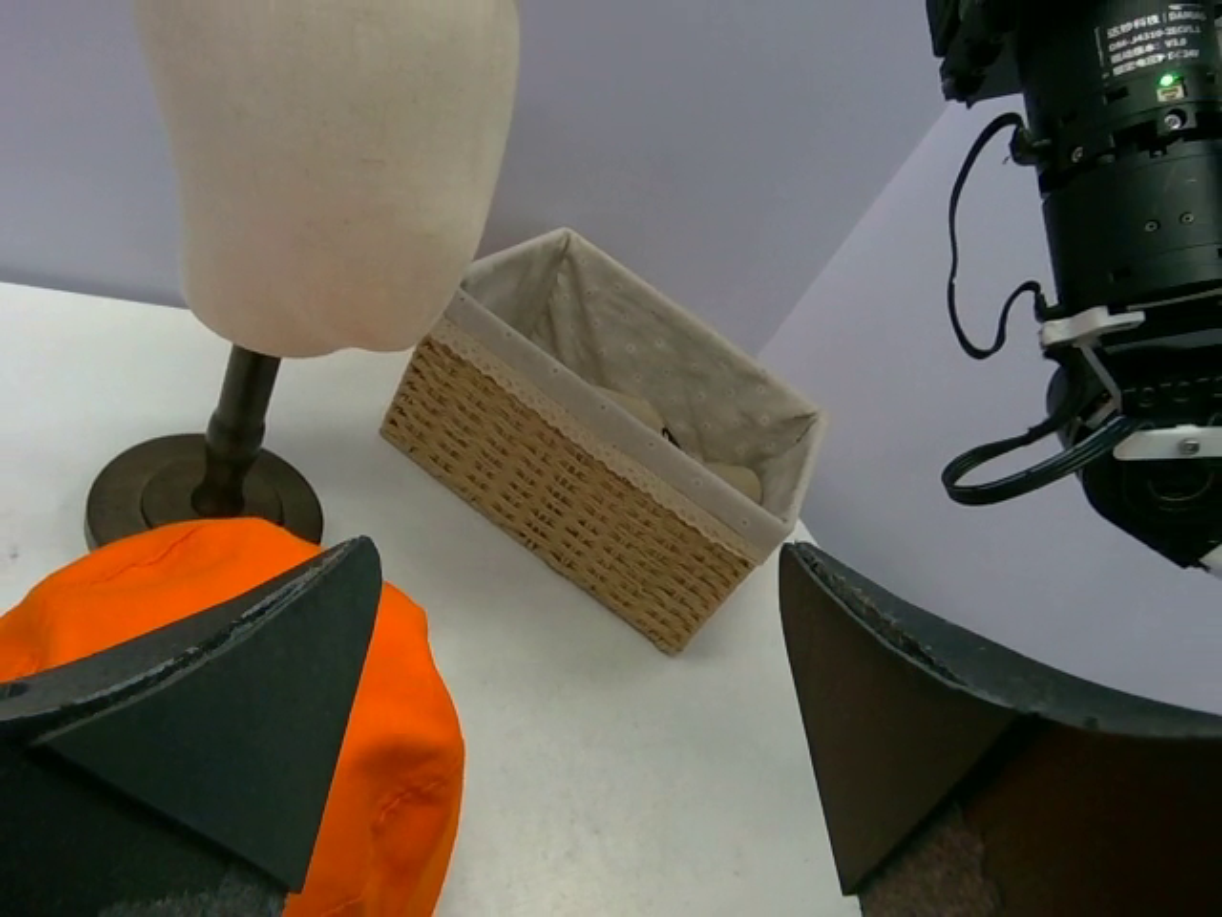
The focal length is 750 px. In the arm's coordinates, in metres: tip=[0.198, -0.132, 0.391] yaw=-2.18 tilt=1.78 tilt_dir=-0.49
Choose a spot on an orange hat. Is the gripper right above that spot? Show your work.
Orange hat: pixel (388, 831)
Going straight down, the gripper lands at: (347, 873)
Gap right in the picture: about 0.013 m
Gap up in the picture: about 0.024 m
Picture right, in the arm's axes = (cos(yaw), sin(yaw)) = (cos(-2.18), sin(-2.18)) = (-0.572, -0.820)
Picture up, in the arm's axes = (-sin(yaw), cos(yaw)) = (0.820, -0.572)
Move = gap right * picture right + gap up * picture up = 0.013 * (-0.572, -0.820) + 0.024 * (0.820, -0.572) = (0.012, -0.024) m
New position = tip + move = (0.198, -0.132) + (0.012, -0.024) = (0.210, -0.156) m
Distance to move = sqrt(0.012^2 + (-0.024)^2) = 0.027 m
Lined up (within 0.02 m)? 0.027 >= 0.02, so no
